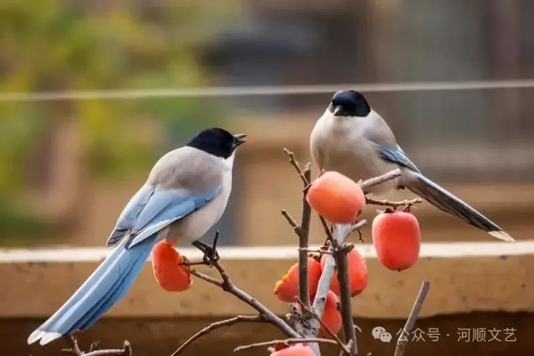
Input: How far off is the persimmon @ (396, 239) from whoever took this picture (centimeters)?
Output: 101.3 centimeters
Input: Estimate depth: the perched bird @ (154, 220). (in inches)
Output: 41.8 inches
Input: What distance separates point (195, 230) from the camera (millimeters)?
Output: 1105 millimeters
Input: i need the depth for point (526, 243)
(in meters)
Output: 1.554 meters
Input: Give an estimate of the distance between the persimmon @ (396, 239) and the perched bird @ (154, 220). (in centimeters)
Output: 26.3 centimeters
